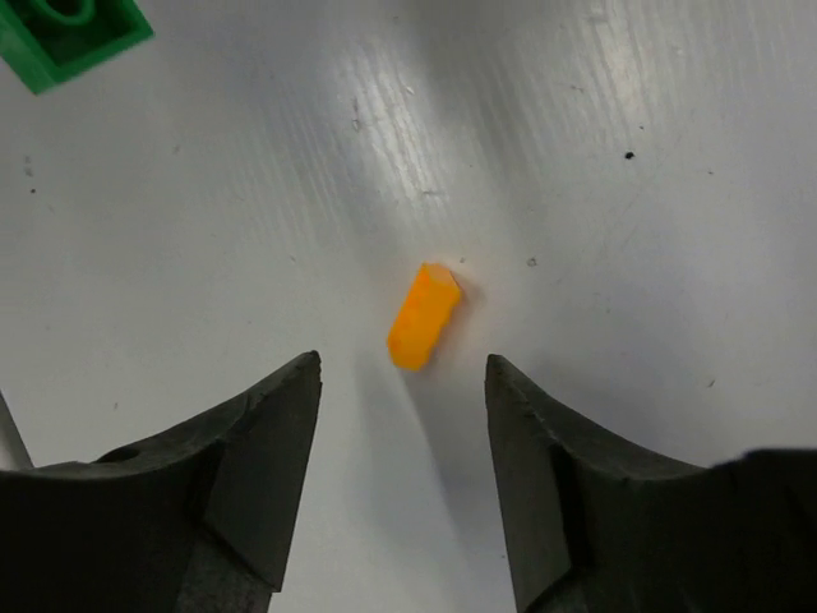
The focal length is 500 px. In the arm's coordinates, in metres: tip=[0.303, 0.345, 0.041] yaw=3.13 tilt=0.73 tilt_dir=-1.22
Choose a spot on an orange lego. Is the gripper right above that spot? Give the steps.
Orange lego: pixel (435, 293)
Where the gripper would land: (408, 359)
Gap right in the image ≈ 0.006 m
Gap up in the image ≈ 0.019 m
Image right, in the arm's axes = (cos(yaw), sin(yaw)) = (cos(3.13), sin(3.13)) = (-1.000, 0.012)
Image up, in the arm's axes = (-sin(yaw), cos(yaw)) = (-0.012, -1.000)
Move = gap right × image right + gap up × image up = 0.006 × (-1.000, 0.012) + 0.019 × (-0.012, -1.000) = (-0.006, -0.019) m
Target = tip + move = (0.303, 0.345) + (-0.006, -0.019) = (0.297, 0.326) m
Distance to move = √((-0.006)² + (-0.019)²) = 0.01992 m
Lined up (within 0.02 m)? 0.01992 < 0.02, so yes
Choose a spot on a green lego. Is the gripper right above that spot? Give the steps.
Green lego: pixel (52, 38)
Where the gripper would land: (408, 359)
Gap right in the image ≈ -0.013 m
Gap up in the image ≈ 0.068 m
Image right, in the arm's axes = (cos(yaw), sin(yaw)) = (cos(3.13), sin(3.13)) = (-1.000, 0.012)
Image up, in the arm's axes = (-sin(yaw), cos(yaw)) = (-0.012, -1.000)
Move = gap right × image right + gap up × image up = -0.013 × (-1.000, 0.012) + 0.068 × (-0.012, -1.000) = (0.012, -0.068) m
Target = tip + move = (0.303, 0.345) + (0.012, -0.068) = (0.315, 0.277) m
Distance to move = √(0.012² + (-0.068)²) = 0.069 m
Lined up (within 0.02 m)? 0.069 ≥ 0.02, so no
